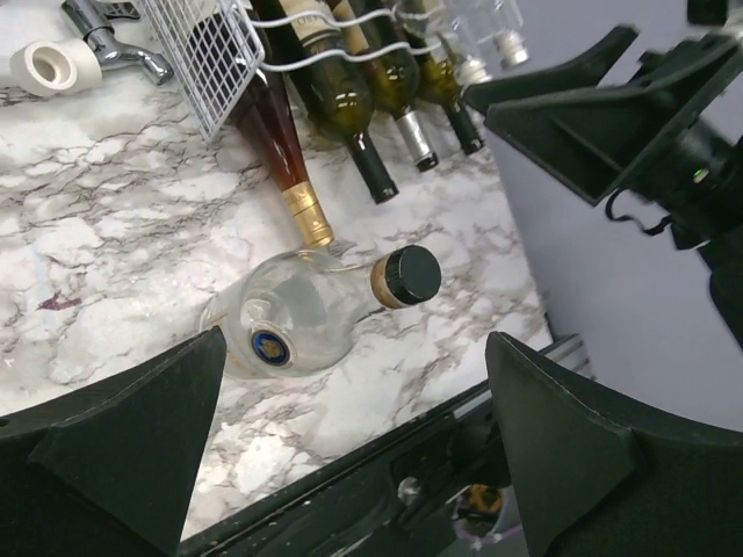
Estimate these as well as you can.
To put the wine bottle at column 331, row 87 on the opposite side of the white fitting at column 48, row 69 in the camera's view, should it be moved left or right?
Left
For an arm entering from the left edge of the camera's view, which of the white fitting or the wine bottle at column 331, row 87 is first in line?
The white fitting
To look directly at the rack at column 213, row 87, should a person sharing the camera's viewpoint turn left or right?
Left
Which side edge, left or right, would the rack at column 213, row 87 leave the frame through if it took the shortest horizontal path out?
Left
